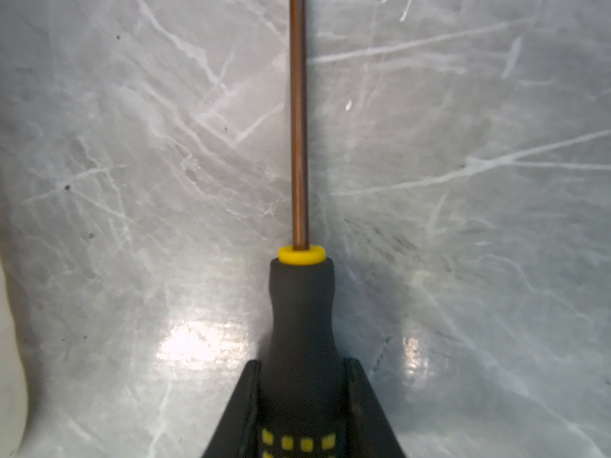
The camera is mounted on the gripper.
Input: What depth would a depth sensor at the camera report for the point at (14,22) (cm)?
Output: Approx. 8.8 centimeters
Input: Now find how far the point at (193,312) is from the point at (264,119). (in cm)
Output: Approx. 6.4 centimeters
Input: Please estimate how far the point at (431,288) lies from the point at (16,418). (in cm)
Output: Approx. 14.0 centimeters
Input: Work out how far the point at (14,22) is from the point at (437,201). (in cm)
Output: Approx. 14.1 centimeters
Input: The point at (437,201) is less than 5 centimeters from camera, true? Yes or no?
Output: No
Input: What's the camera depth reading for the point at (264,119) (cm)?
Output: Approx. 8.8 centimeters
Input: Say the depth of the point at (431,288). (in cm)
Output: Approx. 9.3 centimeters
